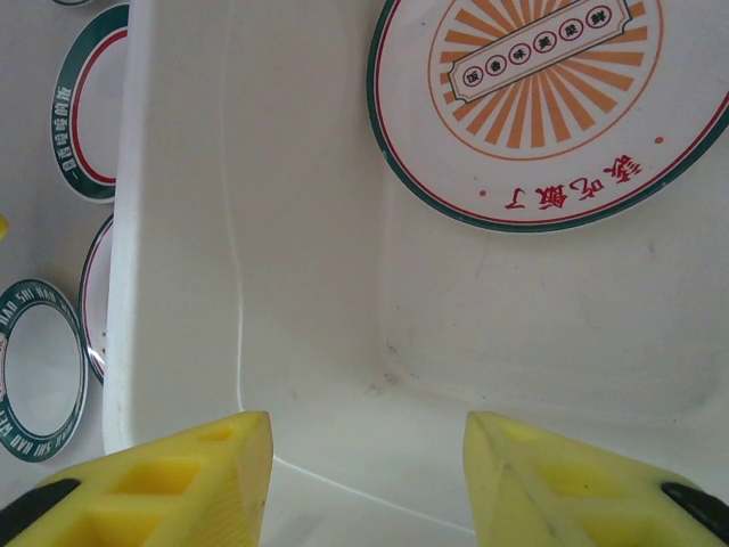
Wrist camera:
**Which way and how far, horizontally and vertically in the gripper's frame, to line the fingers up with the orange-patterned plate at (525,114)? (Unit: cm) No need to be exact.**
right: 8 and up: 4

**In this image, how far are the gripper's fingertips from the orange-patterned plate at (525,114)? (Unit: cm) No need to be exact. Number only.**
19

